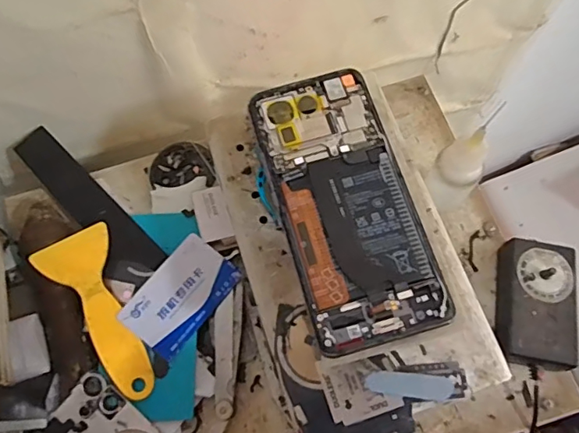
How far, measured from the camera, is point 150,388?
375 mm

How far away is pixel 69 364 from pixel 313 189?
0.767 ft

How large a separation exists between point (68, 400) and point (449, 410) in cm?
27.9

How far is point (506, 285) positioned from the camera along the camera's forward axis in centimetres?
38.3

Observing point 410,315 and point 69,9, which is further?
point 69,9

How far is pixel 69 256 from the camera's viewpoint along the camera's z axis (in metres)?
0.390

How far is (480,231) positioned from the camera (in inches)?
16.60

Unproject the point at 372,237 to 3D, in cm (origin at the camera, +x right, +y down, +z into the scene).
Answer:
(4.6, 1.1, 28.0)

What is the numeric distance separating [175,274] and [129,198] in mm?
95

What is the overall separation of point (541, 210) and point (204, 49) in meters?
0.700

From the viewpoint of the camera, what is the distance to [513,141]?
1.017 metres

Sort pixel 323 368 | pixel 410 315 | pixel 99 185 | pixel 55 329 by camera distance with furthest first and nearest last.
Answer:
pixel 99 185 > pixel 55 329 > pixel 323 368 > pixel 410 315

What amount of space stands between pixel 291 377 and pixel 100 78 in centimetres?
30.9

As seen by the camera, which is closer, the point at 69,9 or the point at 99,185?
the point at 69,9

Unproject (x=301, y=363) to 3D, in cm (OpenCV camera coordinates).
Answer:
(0.8, 9.1, 31.6)

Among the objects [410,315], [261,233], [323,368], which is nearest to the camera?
[410,315]

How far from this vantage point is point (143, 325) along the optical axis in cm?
38.4

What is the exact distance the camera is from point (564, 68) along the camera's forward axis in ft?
3.154

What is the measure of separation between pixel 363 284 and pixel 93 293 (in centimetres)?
22.0

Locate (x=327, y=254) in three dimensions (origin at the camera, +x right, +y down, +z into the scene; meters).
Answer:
(0.021, 0.021, 0.277)

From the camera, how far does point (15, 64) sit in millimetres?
402

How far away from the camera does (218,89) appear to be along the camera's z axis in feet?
1.635
